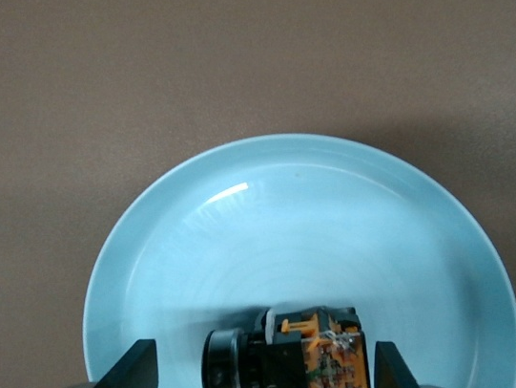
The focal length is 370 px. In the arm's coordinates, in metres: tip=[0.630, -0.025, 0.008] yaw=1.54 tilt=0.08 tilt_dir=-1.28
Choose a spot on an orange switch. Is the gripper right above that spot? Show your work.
Orange switch: at (288, 372)
Going straight down, the gripper lands at: (266, 362)
Gap right in the image ≈ 0.012 m
Gap up in the image ≈ 0.006 m, ignoring height (the point only appears below the landing spot because of the viewpoint)
Image right, in the arm's axes = (cos(yaw), sin(yaw)) = (cos(1.54), sin(1.54)) = (0.031, 1.000)
Image up, in the arm's axes = (-sin(yaw), cos(yaw)) = (-1.000, 0.031)
Move = gap right · image right + gap up · image up = 0.012 · (0.031, 1.000) + 0.006 · (-1.000, 0.031) = (-0.006, 0.012) m
Target = tip + move = (0.630, -0.025) + (-0.006, 0.012) = (0.624, -0.013) m
Length of the move = √((-0.006)² + 0.012²) = 0.013 m
Lined up (within 0.02 m)? 0.013 < 0.02, so yes
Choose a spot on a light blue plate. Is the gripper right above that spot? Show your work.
Light blue plate: at (306, 227)
Going straight down, the gripper lands at: (266, 362)
Gap right in the image ≈ 0.019 m
Gap up in the image ≈ 0.060 m
Image right, in the arm's axes = (cos(yaw), sin(yaw)) = (cos(1.54), sin(1.54)) = (0.031, 1.000)
Image up, in the arm's axes = (-sin(yaw), cos(yaw)) = (-1.000, 0.031)
Move = gap right · image right + gap up · image up = 0.019 · (0.031, 1.000) + 0.060 · (-1.000, 0.031) = (-0.059, 0.021) m
Target = tip + move = (0.630, -0.025) + (-0.059, 0.021) = (0.571, -0.004) m
Length of the move = √((-0.059)² + 0.021²) = 0.063 m
Lined up (within 0.02 m)? 0.063 ≥ 0.02, so no
